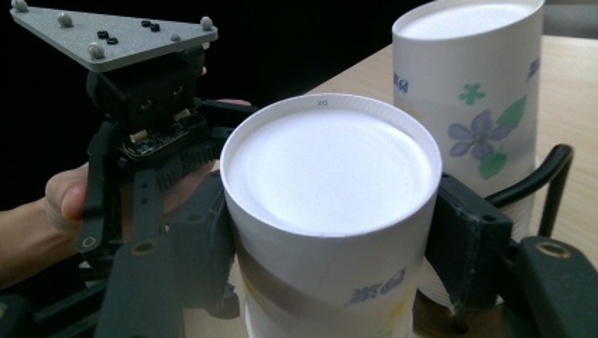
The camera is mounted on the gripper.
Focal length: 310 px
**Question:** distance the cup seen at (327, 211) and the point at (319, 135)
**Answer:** approximately 2.5 cm

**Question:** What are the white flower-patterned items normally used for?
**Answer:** Drinking

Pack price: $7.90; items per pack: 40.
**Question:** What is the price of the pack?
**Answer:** $7.90

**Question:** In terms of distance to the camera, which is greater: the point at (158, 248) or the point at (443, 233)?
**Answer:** the point at (443, 233)

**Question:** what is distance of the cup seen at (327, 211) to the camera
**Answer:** approximately 7.0 cm

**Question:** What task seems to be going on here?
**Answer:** Gripping an upside-down paper cup

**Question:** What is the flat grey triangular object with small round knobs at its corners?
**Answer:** It is a plate mounted on top of a black gripper device.

